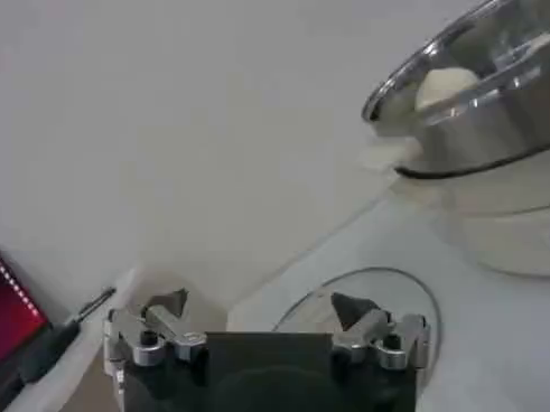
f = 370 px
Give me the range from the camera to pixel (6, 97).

24.8 inches

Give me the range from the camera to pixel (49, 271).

29.3 inches

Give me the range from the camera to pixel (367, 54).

25.7 inches

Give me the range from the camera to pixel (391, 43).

25.5 inches

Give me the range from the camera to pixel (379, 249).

24.4 inches

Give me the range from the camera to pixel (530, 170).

12.5 inches

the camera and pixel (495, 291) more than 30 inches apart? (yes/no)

no

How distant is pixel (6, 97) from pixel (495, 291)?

32.0 inches

